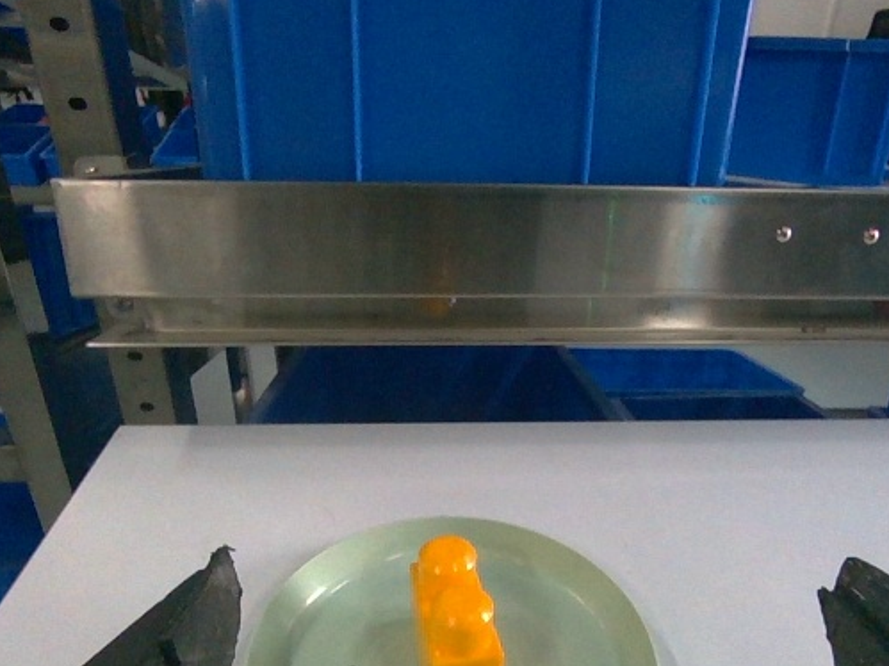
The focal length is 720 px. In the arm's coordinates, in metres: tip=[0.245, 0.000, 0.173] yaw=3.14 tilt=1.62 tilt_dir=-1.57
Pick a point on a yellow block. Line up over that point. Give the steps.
Yellow block: pixel (458, 625)
Going straight down, the gripper lands: below the picture
Offset right in the picture ≈ -0.009 m
Offset up in the picture ≈ 0.136 m
Picture right, in the arm's axes = (cos(yaw), sin(yaw)) = (cos(3.14), sin(3.14)) = (-1.000, 0.002)
Picture up, in the arm's axes = (-sin(yaw), cos(yaw)) = (-0.002, -1.000)
Move = offset right × picture right + offset up × picture up = -0.009 × (-1.000, 0.002) + 0.136 × (-0.002, -1.000) = (0.009, -0.136) m
New position = tip + move = (0.245, 0.000) + (0.009, -0.136) = (0.254, -0.136) m
Distance to move = √(0.009² + (-0.136)²) = 0.136 m
Already lined up (within 0.02 m)? 0.136 ≥ 0.02, so no
